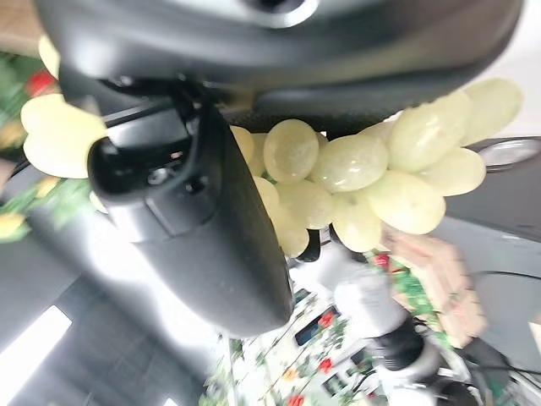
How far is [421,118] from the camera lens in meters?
0.084

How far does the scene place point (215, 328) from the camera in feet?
0.273

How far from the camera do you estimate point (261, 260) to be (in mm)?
73

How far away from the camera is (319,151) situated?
96 millimetres

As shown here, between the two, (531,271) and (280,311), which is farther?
(531,271)

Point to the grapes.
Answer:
(364,173)

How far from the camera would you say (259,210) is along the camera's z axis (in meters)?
0.071

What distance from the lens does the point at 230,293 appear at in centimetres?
7.1

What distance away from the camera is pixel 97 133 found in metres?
0.079

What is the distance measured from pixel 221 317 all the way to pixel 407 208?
75 mm

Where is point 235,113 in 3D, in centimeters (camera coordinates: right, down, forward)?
(-1.0, -2.9, 7.6)

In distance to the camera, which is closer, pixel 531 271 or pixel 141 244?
pixel 141 244

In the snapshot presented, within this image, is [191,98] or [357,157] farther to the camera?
[357,157]

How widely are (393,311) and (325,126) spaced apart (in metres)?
0.276

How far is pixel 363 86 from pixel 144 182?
48 millimetres

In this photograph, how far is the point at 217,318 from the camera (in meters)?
0.078

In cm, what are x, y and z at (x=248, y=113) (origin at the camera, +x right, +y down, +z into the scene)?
(-0.7, -3.0, 7.9)
